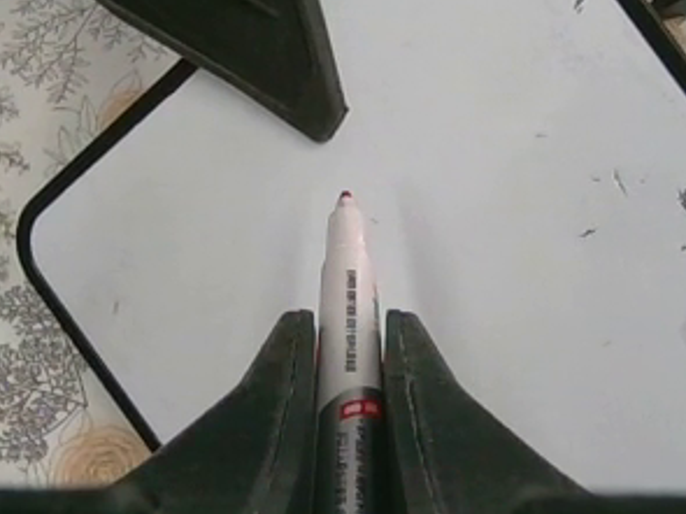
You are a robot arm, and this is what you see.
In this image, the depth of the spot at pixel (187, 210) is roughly 28 centimetres.
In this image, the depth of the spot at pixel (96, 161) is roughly 29 centimetres.
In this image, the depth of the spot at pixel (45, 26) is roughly 41 centimetres.
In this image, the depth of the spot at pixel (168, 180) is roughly 28 centimetres.
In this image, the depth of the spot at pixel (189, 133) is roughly 28 centimetres.
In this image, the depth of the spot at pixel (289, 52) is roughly 25 centimetres.
